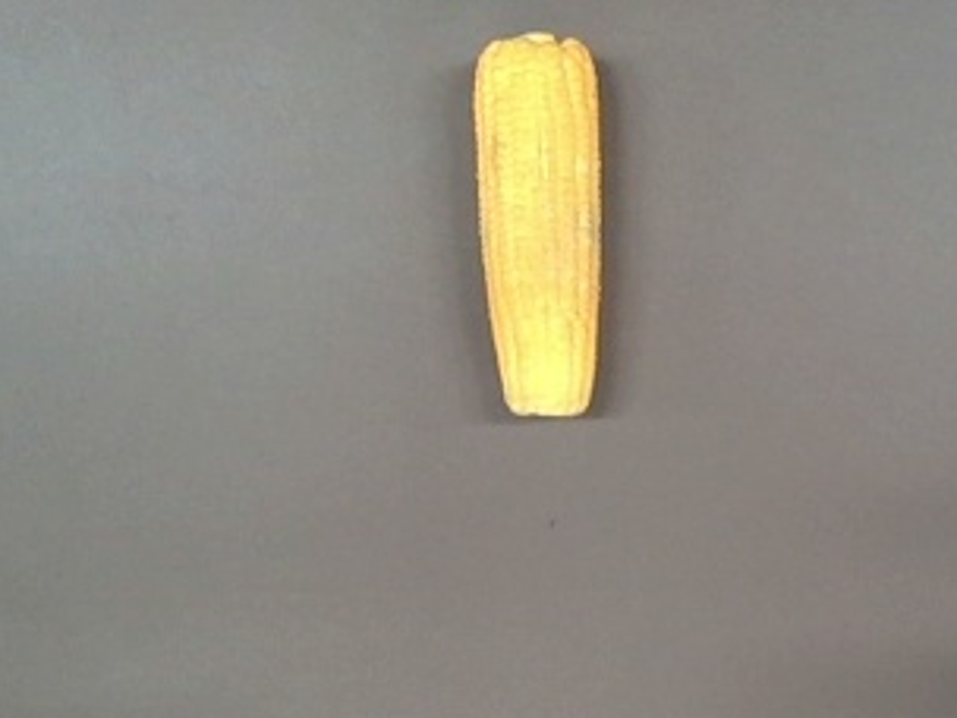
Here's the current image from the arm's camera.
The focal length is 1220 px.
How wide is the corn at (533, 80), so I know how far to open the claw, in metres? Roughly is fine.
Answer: 0.05 metres
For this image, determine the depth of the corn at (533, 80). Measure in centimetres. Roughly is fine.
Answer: 48 centimetres
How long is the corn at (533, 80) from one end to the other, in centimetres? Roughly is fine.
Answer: 15 centimetres
